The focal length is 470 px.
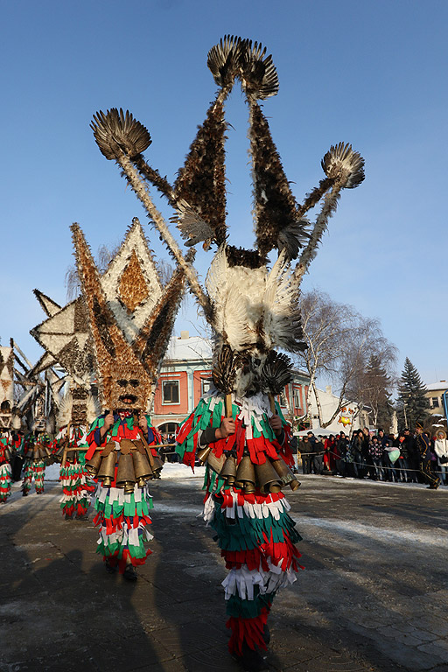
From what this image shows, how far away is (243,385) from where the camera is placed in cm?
342

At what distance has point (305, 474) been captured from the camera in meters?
21.2

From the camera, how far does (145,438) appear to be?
5438 mm

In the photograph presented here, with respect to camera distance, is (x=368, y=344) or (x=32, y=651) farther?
(x=368, y=344)

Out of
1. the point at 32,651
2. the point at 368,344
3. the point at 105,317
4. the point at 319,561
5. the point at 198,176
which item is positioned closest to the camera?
the point at 32,651

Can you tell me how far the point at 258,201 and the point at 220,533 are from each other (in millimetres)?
2529

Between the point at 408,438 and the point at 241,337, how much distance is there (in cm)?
1418

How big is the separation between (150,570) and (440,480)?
12.6 meters

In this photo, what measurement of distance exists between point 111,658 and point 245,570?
3.21 feet

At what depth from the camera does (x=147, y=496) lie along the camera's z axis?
5.36 meters

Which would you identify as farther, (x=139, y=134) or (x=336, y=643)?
(x=139, y=134)

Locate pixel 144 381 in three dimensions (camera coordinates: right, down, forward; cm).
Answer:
(-121, 70, 721)

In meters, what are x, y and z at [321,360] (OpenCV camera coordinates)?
(6.36, 1.57, 30.81)

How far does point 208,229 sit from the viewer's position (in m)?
3.59

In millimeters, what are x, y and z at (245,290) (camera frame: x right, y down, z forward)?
(164, -344, 3611)

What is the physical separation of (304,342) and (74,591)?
3.07m

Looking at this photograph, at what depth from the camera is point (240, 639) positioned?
112 inches

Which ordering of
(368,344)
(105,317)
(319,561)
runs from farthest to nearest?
(368,344) → (105,317) → (319,561)

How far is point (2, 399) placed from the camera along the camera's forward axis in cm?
1525

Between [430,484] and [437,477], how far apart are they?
297 millimetres

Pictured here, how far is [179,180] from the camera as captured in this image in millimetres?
3732

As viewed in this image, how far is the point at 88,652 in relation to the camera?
9.90ft
